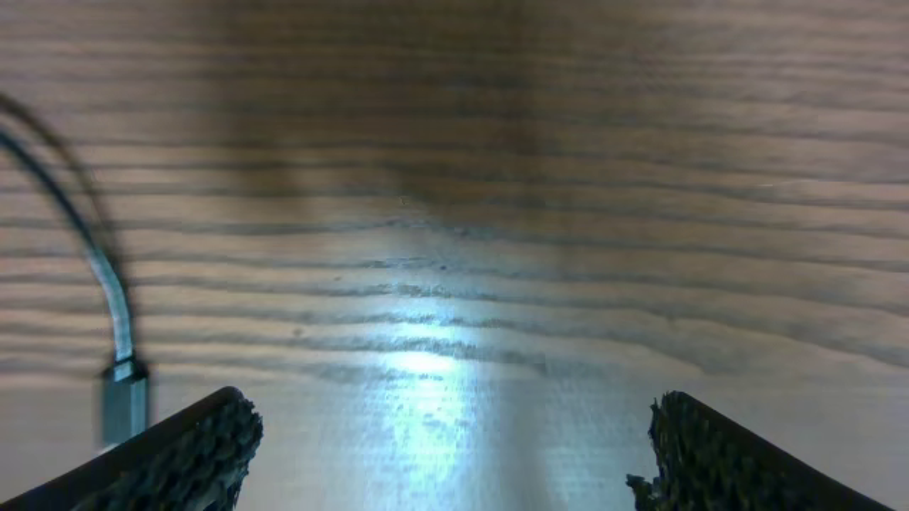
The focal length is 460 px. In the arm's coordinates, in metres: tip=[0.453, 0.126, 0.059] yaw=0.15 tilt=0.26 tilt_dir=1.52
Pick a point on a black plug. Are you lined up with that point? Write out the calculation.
Black plug: at (124, 376)
Where the gripper would land: (445, 315)
Error right in the image ≈ -0.111 m
Error up in the image ≈ -0.022 m
Image right, in the arm's axes = (cos(yaw), sin(yaw)) = (cos(0.15), sin(0.15)) = (0.989, 0.149)
Image up, in the arm's axes = (-sin(yaw), cos(yaw)) = (-0.149, 0.989)
Move = error right · image right + error up · image up = -0.111 · (0.989, 0.149) + (-0.022) · (-0.149, 0.989) = (-0.107, -0.038) m
Target = tip + move = (0.453, 0.126) + (-0.107, -0.038) = (0.346, 0.088) m
Distance to move = √((-0.107)² + (-0.038)²) = 0.114 m
Lined up (within 0.02 m)? 0.114 ≥ 0.02, so no
